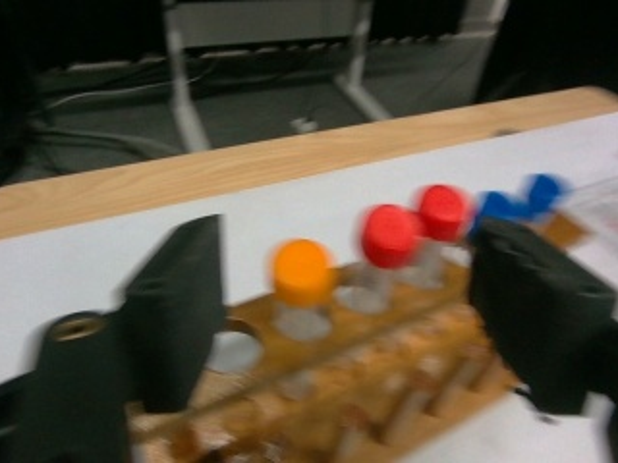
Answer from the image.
The scene depth at the spot at pixel (327, 112) is 1.7 m.
The camera is separated from the spot at pixel (167, 163) by 0.4 m.
Between the orange-capped tube at pixel (304, 278) and the spot at pixel (58, 87), the more distant from the lens is the spot at pixel (58, 87).
The camera sees the spot at pixel (64, 81) at a depth of 1.8 m.
Between the spot at pixel (468, 99) and the spot at pixel (53, 130), the one lying at greater depth is the spot at pixel (468, 99).
